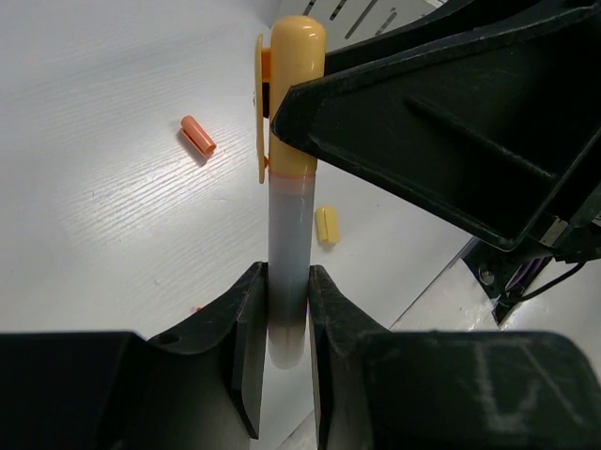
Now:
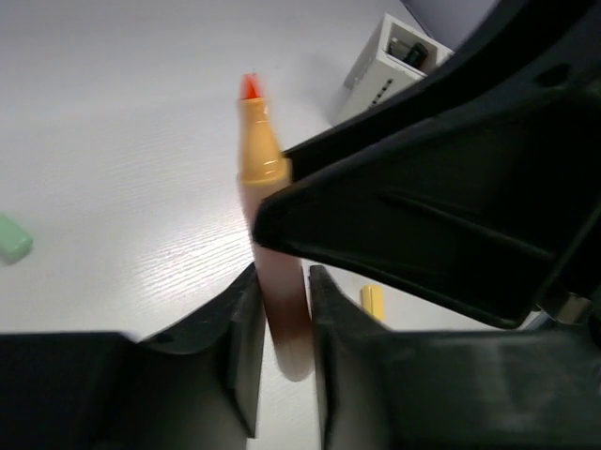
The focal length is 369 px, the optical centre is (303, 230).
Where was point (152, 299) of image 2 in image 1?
[82, 248]
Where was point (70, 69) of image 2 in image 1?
out of view
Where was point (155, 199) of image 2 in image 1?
[65, 131]
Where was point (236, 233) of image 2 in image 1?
[170, 164]
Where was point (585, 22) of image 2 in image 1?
out of view
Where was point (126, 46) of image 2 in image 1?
out of view
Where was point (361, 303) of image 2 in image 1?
[315, 226]
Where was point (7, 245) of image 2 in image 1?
out of view
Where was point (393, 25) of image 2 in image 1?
out of view
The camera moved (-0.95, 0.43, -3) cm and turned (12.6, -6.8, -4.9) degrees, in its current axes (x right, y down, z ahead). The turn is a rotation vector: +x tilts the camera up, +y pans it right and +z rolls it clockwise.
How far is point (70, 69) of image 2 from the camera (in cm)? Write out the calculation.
In image 1: out of view, so can't triangulate
Estimated depth ≈ 42.7 cm
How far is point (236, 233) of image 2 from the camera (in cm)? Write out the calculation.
In image 1: (170, 164)
Lens distortion: small
With the camera's turn undone = (170, 164) rotated by (-12.6, 6.8, 4.9) degrees = (222, 238)
Disparity in x = 222 - 236 = -14 px
Pixels from centre = 222 - 303 = -81 px
Depth = (focal length × move right - pixels from centre × move ahead) / disparity = (369 × (-0.95) - (-81) × (-3)) / (-14) = (-350.55 - 243) / (-14) = -593.55 / (-14) = 42.4 cm
